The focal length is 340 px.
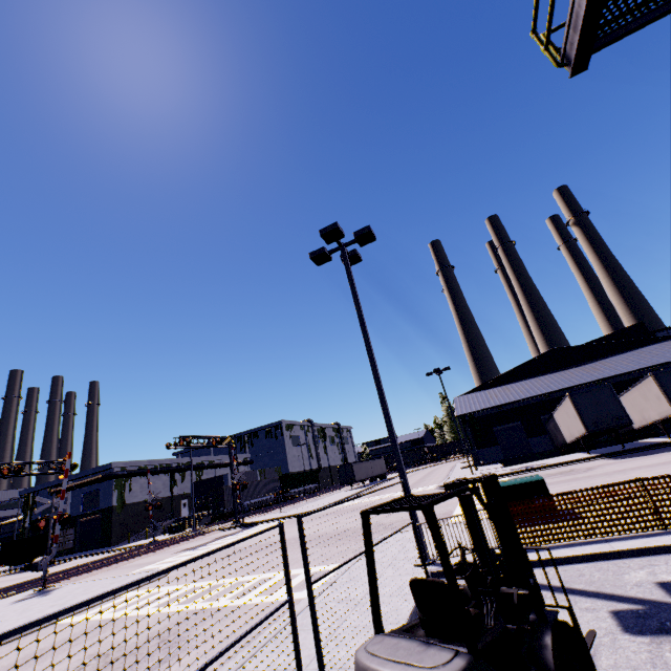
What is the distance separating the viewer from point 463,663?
251cm

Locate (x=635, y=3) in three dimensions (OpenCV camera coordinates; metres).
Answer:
(4.37, -4.83, 4.88)

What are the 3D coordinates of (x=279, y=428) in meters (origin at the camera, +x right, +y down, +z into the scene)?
(-12.18, 20.15, 72.88)

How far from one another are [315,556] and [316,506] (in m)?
21.9

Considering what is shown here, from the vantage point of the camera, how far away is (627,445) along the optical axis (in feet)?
83.0

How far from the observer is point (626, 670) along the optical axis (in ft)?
12.2

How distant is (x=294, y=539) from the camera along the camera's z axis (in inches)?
729

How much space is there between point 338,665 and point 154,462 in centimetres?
5838

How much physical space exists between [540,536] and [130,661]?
956 cm

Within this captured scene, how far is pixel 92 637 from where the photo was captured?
9430mm

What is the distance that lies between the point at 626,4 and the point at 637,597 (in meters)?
8.78

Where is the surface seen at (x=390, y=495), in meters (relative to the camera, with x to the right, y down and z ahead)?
(5.09, 14.79, 31.03)

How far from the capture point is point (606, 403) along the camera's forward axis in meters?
22.3

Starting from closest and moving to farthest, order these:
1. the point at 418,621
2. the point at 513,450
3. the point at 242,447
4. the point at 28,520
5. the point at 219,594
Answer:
the point at 418,621
the point at 219,594
the point at 513,450
the point at 28,520
the point at 242,447

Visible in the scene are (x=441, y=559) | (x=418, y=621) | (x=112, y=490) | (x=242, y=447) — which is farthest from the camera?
(x=242, y=447)

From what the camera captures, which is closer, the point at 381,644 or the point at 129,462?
the point at 381,644

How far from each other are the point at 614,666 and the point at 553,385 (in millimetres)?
34725

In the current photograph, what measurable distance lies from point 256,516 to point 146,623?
3181 cm

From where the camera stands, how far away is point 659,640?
13.4 feet

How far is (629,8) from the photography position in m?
4.93

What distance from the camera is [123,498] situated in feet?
157

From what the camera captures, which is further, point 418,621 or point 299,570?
point 299,570

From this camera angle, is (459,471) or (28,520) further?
(28,520)
